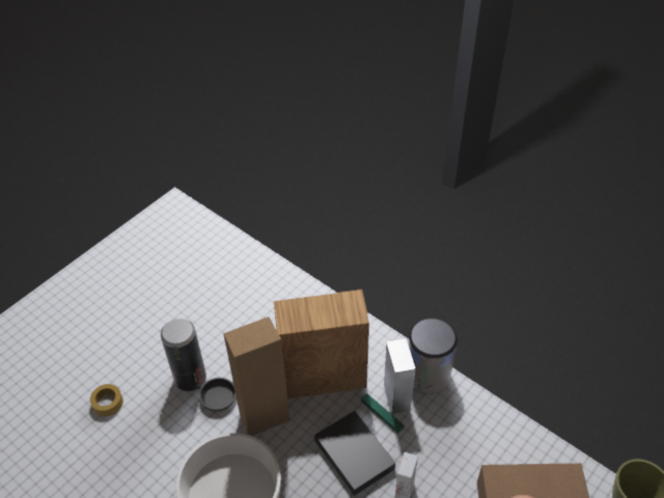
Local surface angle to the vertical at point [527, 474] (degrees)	90
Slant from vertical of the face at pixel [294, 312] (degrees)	90
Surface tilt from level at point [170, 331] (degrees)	0
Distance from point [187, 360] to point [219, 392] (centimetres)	9.6
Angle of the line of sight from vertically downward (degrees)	41
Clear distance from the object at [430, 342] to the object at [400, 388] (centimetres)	0.7
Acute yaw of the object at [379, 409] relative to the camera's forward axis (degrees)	43
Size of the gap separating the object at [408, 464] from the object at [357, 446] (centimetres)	1.6
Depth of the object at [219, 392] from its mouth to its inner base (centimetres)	1.4
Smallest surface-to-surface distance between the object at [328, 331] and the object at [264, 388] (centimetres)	0.7
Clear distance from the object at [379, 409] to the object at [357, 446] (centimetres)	2.7
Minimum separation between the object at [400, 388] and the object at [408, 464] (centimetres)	10.7
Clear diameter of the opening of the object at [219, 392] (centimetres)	5.4
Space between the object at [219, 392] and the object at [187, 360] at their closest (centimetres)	0.6
